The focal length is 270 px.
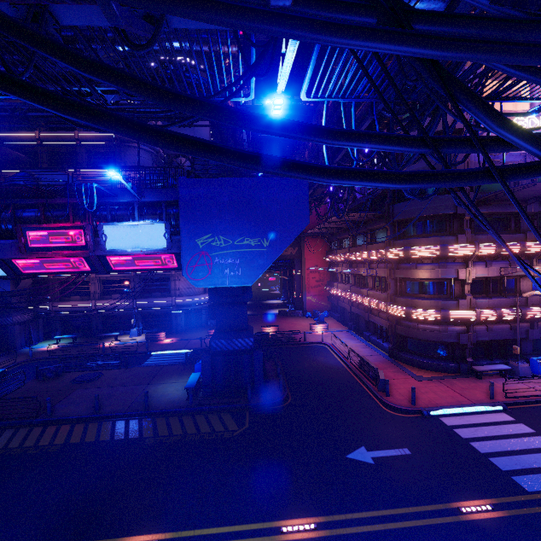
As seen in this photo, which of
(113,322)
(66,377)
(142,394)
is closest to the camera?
(142,394)

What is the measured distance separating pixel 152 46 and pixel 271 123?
240 centimetres

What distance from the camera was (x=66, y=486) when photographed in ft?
36.5

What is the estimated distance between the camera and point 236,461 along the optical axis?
40.1 ft

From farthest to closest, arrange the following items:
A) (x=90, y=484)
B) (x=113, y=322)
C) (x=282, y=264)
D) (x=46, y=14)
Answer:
(x=282, y=264) > (x=113, y=322) > (x=90, y=484) > (x=46, y=14)

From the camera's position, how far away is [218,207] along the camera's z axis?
1535 cm

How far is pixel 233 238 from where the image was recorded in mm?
15451

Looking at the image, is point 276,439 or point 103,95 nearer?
point 276,439

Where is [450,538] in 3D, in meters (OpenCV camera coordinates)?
(5.61, 8.35, 8.52)

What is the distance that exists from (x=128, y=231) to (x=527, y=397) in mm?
25166

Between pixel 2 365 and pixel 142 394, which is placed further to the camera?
pixel 2 365

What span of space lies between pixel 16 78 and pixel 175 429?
16.5m

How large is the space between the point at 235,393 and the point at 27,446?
10741mm

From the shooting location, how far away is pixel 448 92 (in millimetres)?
2131

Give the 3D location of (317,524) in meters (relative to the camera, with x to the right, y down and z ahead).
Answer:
(1.56, 8.48, 9.14)

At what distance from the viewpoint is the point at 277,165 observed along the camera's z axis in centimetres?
211

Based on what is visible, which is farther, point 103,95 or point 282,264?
point 282,264

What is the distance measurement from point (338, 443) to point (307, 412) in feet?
9.83

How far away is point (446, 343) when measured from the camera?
2054cm

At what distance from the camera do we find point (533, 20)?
7.29ft

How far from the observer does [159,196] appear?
1520 centimetres

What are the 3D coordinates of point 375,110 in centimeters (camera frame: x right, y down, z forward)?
(256, -392, 667)

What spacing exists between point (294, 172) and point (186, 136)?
34.0 inches
